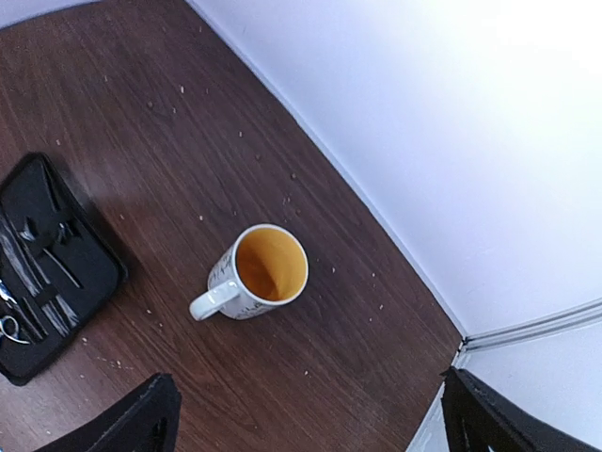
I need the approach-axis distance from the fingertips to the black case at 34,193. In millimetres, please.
224 millimetres.
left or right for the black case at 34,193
From what I can see, left.
